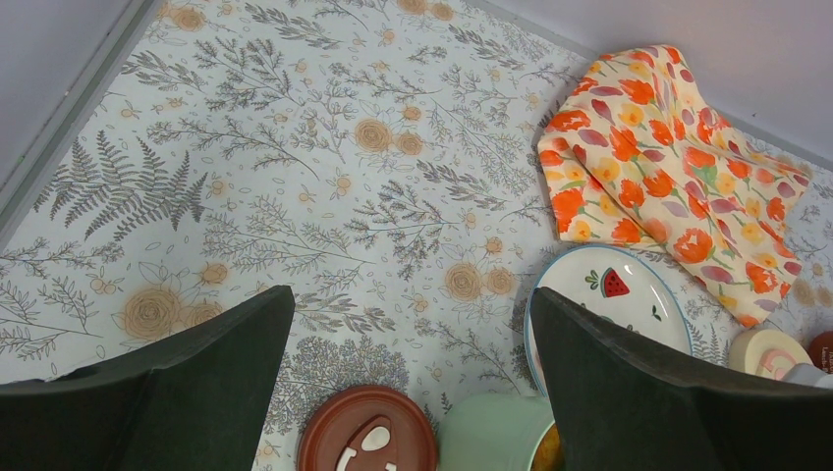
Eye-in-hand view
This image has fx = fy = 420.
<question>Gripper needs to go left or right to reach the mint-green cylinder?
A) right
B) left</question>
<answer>A</answer>
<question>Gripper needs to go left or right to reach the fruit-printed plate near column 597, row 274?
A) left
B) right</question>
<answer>B</answer>
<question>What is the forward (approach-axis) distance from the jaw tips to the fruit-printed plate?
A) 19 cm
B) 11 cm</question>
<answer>A</answer>
